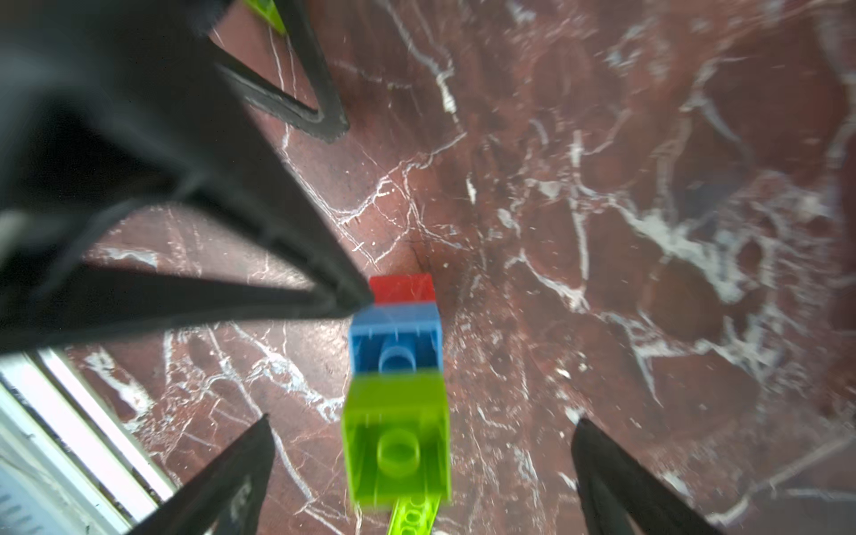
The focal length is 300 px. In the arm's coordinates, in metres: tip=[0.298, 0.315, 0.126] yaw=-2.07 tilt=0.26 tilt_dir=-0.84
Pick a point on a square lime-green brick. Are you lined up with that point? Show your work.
Square lime-green brick: pixel (397, 405)
Spot straight below the gripper: (423, 434)
Gap right in the picture ~ -0.008 m
Gap up in the picture ~ 0.011 m
Picture right, in the arm's axes = (cos(yaw), sin(yaw)) = (cos(-2.07), sin(-2.07)) = (-0.479, -0.878)
Picture up, in the arm's axes = (-sin(yaw), cos(yaw)) = (0.878, -0.479)
Move = gap right * picture right + gap up * picture up = -0.008 * (-0.479, -0.878) + 0.011 * (0.878, -0.479) = (0.013, 0.002) m
Target = tip + move = (0.298, 0.315) + (0.013, 0.002) = (0.311, 0.317) m
Length of the move = sqrt(0.013**2 + 0.002**2) = 0.013 m
Lined up (within 0.02 m)? 0.013 < 0.02, so yes
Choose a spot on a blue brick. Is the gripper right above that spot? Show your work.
Blue brick: pixel (397, 333)
Spot straight below the gripper: (423, 434)
Gap right in the picture ~ -0.008 m
Gap up in the picture ~ 0.025 m
Picture right, in the arm's axes = (cos(yaw), sin(yaw)) = (cos(-2.07), sin(-2.07)) = (-0.479, -0.878)
Picture up, in the arm's axes = (-sin(yaw), cos(yaw)) = (0.878, -0.479)
Move = gap right * picture right + gap up * picture up = -0.008 * (-0.479, -0.878) + 0.025 * (0.878, -0.479) = (0.026, -0.005) m
Target = tip + move = (0.298, 0.315) + (0.026, -0.005) = (0.324, 0.310) m
Length of the move = sqrt(0.026**2 + (-0.005)**2) = 0.026 m
Lined up (within 0.02 m)? 0.026 >= 0.02, so no
